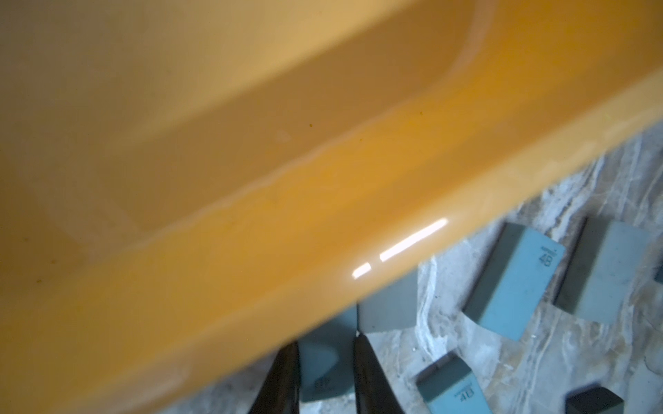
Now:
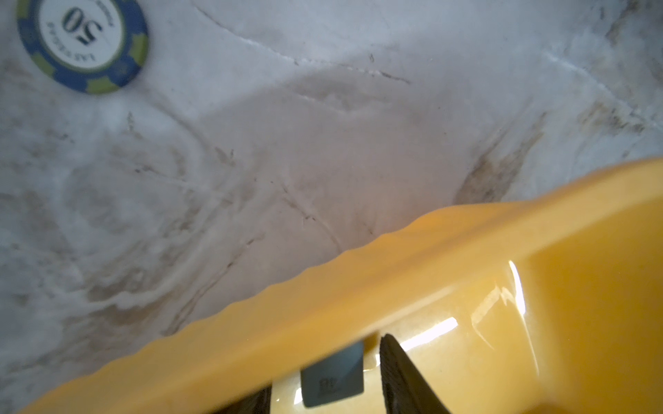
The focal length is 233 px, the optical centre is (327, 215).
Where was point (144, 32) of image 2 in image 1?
out of view
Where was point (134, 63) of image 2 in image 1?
out of view
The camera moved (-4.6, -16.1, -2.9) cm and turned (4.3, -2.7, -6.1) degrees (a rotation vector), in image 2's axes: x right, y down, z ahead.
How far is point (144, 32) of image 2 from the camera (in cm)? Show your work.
In image 1: out of view, so can't triangulate
Depth by eye: about 8.2 cm
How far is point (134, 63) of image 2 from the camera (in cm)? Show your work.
In image 1: out of view, so can't triangulate
Depth by eye: about 8.2 cm
